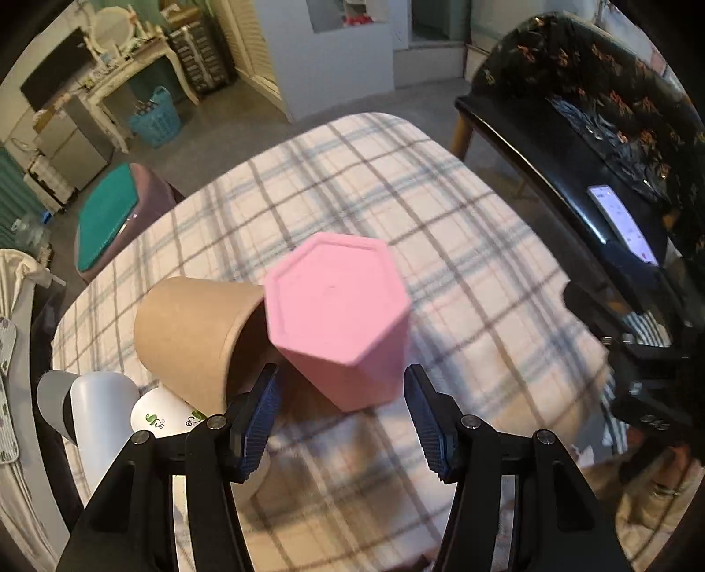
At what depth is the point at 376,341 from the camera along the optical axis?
0.08m

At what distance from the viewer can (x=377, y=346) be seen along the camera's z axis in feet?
0.28

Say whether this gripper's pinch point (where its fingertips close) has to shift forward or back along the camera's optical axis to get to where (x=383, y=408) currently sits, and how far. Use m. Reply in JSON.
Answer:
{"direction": "forward", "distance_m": 0.031}

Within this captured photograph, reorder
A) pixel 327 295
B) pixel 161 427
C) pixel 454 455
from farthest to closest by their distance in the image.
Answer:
1. pixel 161 427
2. pixel 327 295
3. pixel 454 455

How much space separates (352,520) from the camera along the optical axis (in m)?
0.14

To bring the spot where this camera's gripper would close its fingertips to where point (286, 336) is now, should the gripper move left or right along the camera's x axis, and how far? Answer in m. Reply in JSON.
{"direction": "left", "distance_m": 0.018}

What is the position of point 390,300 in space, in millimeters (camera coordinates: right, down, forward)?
(16, 0, 88)

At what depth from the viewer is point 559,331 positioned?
15.8cm

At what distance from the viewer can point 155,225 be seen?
0.825 feet

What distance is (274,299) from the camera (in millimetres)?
94

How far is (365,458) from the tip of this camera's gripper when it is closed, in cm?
7.0

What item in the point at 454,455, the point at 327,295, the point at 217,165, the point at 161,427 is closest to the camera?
the point at 454,455

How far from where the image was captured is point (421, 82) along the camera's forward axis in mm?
1140

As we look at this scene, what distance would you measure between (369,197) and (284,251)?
8.6 centimetres

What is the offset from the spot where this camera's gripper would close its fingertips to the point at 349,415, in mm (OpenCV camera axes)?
(4, 38, 32)

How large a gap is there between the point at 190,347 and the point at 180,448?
51 mm

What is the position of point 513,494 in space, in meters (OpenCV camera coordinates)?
(0.118, 0.134, 0.124)

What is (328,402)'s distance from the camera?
167 mm

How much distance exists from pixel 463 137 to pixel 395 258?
16.69 inches

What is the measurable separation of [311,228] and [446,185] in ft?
0.42

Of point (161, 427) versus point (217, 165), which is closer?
point (161, 427)

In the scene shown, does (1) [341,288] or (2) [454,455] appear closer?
(2) [454,455]

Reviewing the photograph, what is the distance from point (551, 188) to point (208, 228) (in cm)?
45.5

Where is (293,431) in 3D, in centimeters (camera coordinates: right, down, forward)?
(-3.2, 8.6, 16.3)

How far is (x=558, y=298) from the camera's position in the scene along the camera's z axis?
0.17 m

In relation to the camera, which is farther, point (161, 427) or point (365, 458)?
point (365, 458)

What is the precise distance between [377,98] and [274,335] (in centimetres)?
151.3
